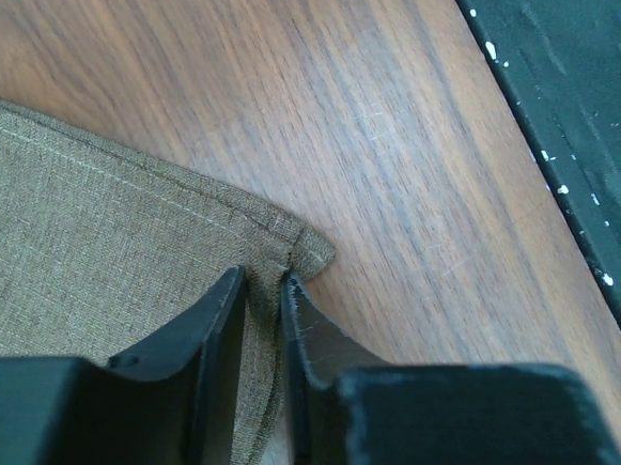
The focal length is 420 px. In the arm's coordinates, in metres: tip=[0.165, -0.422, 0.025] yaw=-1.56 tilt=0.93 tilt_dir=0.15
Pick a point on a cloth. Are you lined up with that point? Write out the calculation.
Cloth: pixel (78, 241)
Going straight down, the gripper lands at: (274, 276)
Error right in the picture ~ -0.093 m
Error up in the picture ~ 0.014 m
Picture right, in the arm's axes = (cos(yaw), sin(yaw)) = (cos(-1.56), sin(-1.56)) = (0.011, -1.000)
Picture up, in the arm's axes = (-sin(yaw), cos(yaw)) = (1.000, 0.011)
Move = error right * picture right + error up * picture up = -0.093 * (0.011, -1.000) + 0.014 * (1.000, 0.011) = (0.013, 0.093) m
Goal = tip + move = (0.165, -0.422) + (0.013, 0.093) = (0.178, -0.329) m
Length of the move = sqrt(0.013**2 + 0.093**2) = 0.094 m
Lined up (within 0.02 m)? 0.094 >= 0.02, so no
